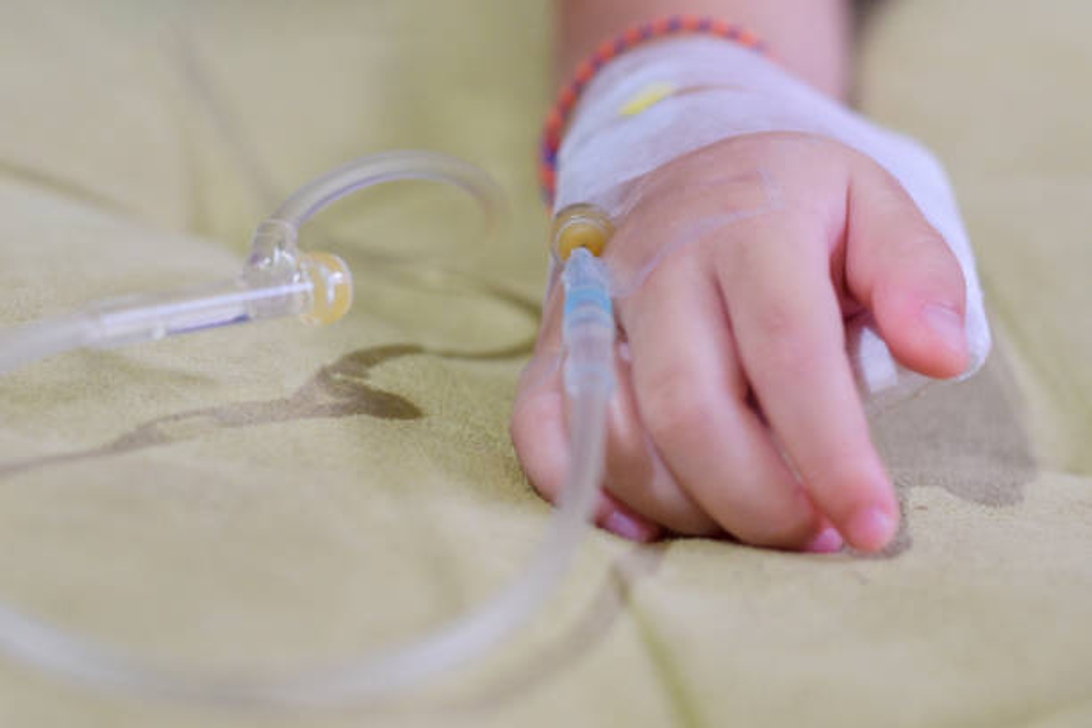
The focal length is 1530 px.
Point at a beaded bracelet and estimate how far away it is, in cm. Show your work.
Pixel: (611, 54)
Opposite edges: (541, 140), (714, 18)
Apparent size = sqrt((714 - 541)^2 + (140 - 18)^2) = 212 px
Real size ≈ 4.2 cm
Depth = focal length * real size / apparent size = 1530 * 4.2 / 212 = 30.3 cm
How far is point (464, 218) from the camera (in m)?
0.321
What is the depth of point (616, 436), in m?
0.201
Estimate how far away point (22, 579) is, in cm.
16.4
